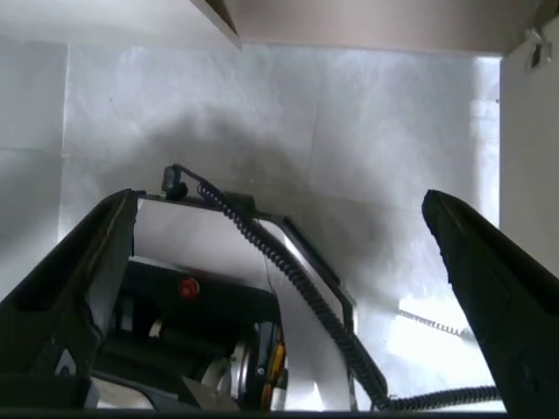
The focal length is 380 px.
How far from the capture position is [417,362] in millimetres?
727

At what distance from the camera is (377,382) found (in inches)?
20.06

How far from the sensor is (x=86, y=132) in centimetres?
78.0

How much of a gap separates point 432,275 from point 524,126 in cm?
31.1

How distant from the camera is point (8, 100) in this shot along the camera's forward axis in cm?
66.5

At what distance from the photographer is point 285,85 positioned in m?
0.69

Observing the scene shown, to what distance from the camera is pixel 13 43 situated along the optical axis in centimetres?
64.7

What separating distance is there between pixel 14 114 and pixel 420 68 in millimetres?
734

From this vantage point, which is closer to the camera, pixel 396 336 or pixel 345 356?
pixel 345 356

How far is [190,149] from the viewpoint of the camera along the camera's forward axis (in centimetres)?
74.4

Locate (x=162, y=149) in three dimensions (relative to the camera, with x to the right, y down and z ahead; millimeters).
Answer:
(-238, -121, 757)

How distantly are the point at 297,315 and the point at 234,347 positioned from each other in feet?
0.34

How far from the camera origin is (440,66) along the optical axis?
2.090 feet

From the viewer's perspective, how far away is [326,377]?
505mm

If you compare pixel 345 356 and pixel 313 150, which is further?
pixel 313 150

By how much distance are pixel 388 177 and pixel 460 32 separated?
0.24 meters

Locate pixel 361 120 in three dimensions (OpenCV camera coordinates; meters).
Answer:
(0.141, -0.155, 0.674)

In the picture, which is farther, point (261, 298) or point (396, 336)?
point (396, 336)

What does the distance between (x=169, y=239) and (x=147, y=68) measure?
0.40 m

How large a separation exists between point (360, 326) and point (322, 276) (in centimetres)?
28.4

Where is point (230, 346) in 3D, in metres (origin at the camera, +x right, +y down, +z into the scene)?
(-0.070, 0.190, 0.527)
